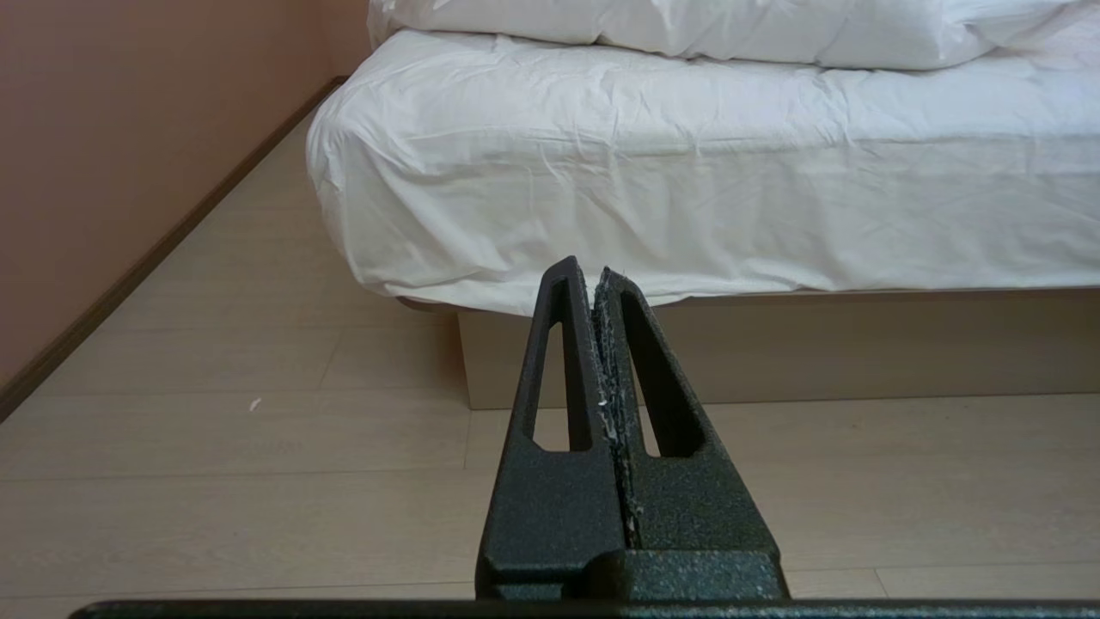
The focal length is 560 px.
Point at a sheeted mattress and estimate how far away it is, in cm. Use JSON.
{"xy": [735, 177], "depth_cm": 70.1}
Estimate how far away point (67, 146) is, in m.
1.17
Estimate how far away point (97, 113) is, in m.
1.25
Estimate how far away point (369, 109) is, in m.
0.71
